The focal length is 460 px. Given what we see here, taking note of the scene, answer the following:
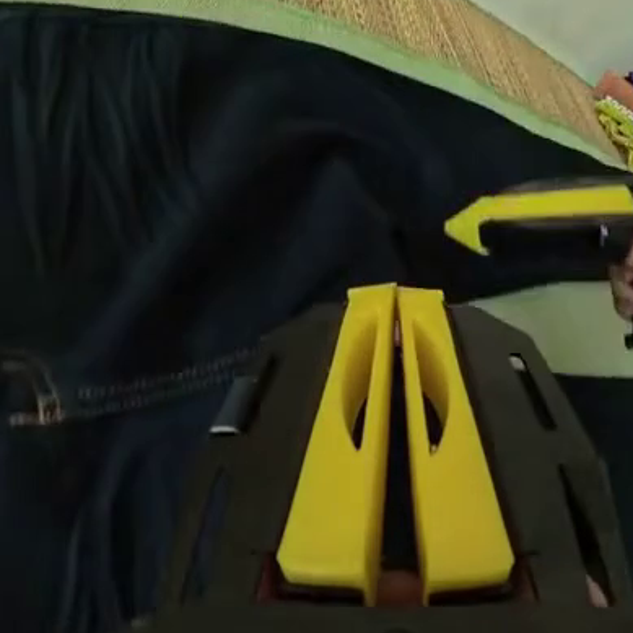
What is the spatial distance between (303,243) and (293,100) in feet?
0.45

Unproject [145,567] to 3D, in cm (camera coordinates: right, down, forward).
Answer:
(-8.4, 11.5, 19.2)

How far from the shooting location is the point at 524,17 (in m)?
0.72

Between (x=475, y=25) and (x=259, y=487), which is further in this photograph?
(x=475, y=25)

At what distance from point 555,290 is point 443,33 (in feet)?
1.36

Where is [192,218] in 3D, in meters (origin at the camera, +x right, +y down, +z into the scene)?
(-0.076, -0.058, 0.272)

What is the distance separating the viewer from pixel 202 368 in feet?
0.78

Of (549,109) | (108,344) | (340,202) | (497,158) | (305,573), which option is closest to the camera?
(305,573)

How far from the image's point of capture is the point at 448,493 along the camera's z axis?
7.0 centimetres

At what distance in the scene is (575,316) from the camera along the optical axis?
43.4 cm

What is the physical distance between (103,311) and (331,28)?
1.293ft

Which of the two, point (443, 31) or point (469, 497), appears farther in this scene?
point (443, 31)

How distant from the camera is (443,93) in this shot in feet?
1.53

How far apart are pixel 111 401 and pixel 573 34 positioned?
40.73 inches

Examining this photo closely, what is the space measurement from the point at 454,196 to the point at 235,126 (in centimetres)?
20.3

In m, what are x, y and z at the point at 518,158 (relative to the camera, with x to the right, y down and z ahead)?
(0.234, -0.189, 0.487)

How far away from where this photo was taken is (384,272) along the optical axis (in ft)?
1.05

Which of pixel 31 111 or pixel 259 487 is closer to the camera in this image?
pixel 259 487

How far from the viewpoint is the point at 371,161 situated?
1.193 feet

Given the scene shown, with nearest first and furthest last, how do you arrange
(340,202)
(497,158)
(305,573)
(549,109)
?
(305,573) → (340,202) → (497,158) → (549,109)

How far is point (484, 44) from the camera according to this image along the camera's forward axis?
0.63 metres

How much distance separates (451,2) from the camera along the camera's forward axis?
2.099ft

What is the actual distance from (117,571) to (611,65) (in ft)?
3.94
